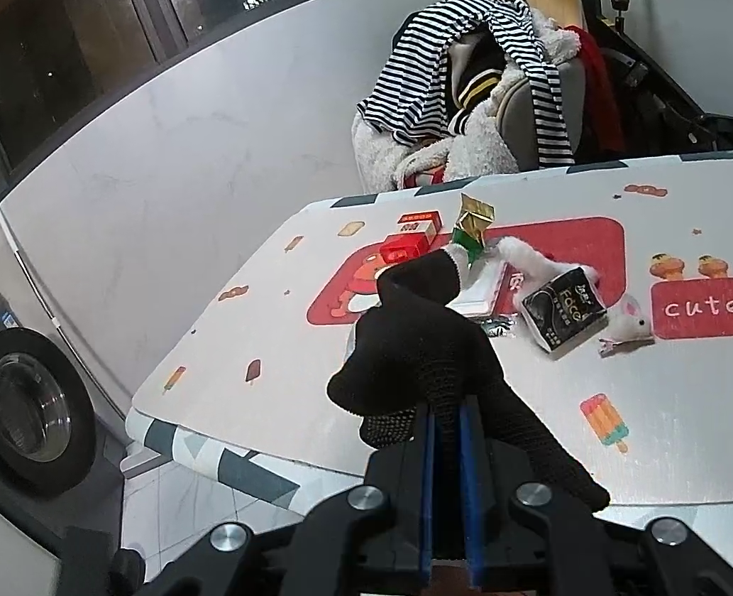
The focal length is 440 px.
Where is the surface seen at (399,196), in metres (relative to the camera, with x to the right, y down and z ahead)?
(0.057, -0.181, 0.767)

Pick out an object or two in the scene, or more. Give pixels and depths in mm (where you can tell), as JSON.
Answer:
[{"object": "black knit glove", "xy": [422, 354]}, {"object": "washing machine", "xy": [25, 411]}, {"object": "white mouse clip", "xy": [629, 319], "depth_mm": 292}, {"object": "table", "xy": [727, 418], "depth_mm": 205}, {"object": "black packet", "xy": [565, 310], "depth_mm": 327}, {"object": "red box", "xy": [404, 251]}]

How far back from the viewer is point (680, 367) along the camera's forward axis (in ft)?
0.84

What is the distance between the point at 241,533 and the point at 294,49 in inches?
51.96

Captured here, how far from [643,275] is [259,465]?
0.40m

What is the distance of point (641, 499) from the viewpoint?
0.664 feet

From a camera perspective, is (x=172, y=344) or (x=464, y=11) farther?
(x=172, y=344)

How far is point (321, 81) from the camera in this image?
1185mm

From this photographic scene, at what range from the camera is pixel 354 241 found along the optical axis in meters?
0.68

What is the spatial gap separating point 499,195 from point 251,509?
91.6 centimetres

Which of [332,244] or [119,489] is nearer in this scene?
[332,244]

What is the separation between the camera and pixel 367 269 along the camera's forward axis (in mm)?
588

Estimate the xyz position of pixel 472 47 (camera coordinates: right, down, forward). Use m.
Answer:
(0.213, -0.562, 0.841)

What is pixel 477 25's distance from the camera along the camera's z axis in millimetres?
815

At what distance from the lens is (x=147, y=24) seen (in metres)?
1.08

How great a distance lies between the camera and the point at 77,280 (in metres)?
1.18

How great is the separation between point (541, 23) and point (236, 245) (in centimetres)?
105.1
